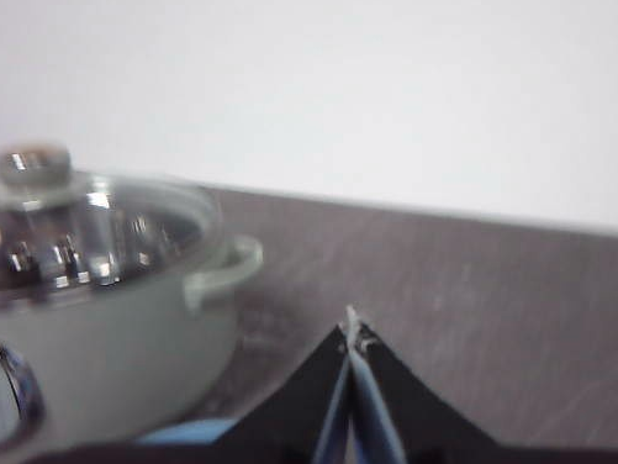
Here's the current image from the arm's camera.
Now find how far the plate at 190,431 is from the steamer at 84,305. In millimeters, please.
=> roughly 93 mm
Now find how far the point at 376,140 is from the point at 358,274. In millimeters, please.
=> roughly 262 mm
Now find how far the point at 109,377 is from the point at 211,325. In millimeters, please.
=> roughly 75 mm
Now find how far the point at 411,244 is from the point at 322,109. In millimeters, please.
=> roughly 260 mm
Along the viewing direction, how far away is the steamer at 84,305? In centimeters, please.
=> roughly 32.0 cm
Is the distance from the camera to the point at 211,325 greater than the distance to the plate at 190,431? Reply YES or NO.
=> YES
